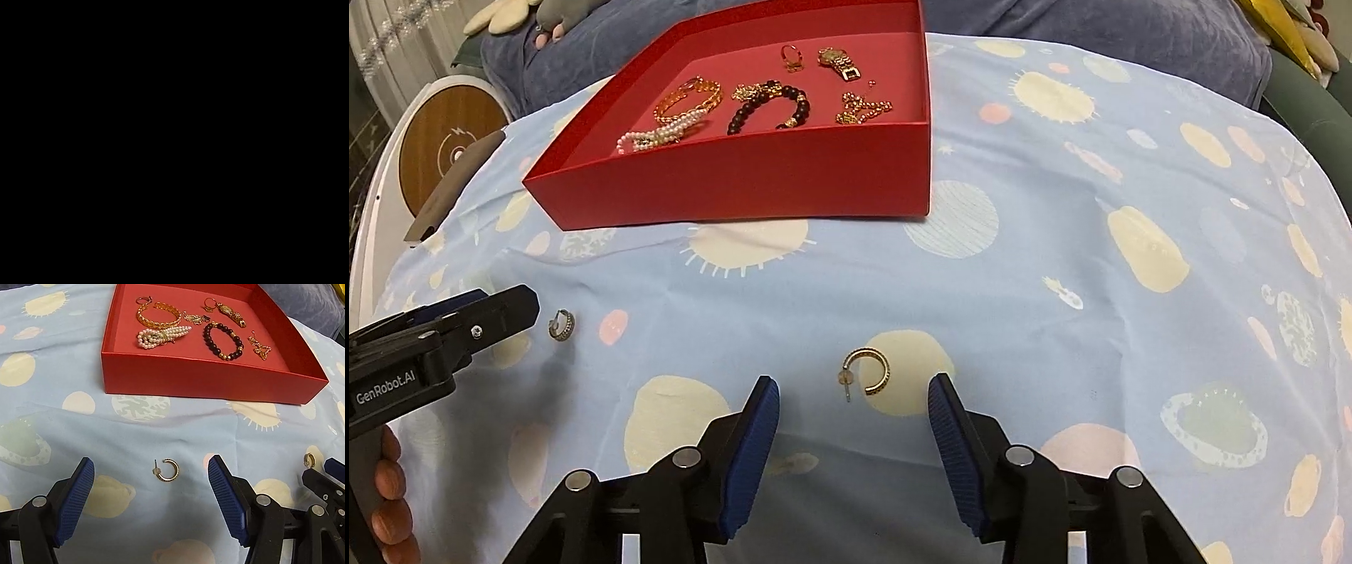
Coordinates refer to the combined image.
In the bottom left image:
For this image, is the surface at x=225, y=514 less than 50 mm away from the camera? No.
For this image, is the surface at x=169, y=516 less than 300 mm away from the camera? Yes.
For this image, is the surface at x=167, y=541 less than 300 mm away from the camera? Yes.
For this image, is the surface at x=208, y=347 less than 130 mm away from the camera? No.
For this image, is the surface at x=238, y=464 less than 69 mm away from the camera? No.
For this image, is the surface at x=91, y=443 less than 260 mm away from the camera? Yes.
